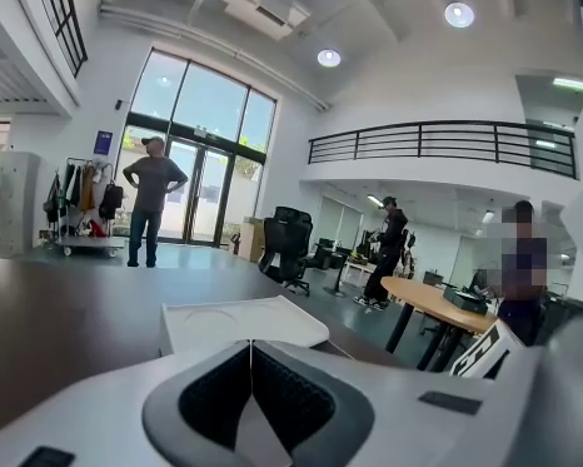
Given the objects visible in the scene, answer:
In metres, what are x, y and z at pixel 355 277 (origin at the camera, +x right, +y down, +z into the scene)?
(1.601, 1.051, 4.573)

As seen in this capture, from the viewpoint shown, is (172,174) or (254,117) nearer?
(172,174)

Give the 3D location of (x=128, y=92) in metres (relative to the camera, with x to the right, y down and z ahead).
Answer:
(-3.041, -2.962, 2.397)

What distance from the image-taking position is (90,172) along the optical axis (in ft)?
6.673

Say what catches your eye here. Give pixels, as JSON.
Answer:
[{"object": "box", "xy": [229, 324]}]

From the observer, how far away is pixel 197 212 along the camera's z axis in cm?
425.4

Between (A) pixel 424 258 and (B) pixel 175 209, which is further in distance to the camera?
(A) pixel 424 258

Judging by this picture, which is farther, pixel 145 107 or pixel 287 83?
pixel 287 83

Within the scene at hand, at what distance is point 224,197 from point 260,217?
114.5cm

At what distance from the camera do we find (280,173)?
541.6 centimetres

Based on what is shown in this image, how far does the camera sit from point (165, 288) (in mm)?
466

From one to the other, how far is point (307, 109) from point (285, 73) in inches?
52.95

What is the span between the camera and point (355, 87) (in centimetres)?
475.5

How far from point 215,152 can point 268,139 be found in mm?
1687

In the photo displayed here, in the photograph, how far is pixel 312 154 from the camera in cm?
584.6

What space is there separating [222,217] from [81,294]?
15.427ft

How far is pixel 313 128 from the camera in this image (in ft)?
19.278

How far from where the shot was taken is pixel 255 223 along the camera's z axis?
164.20 inches
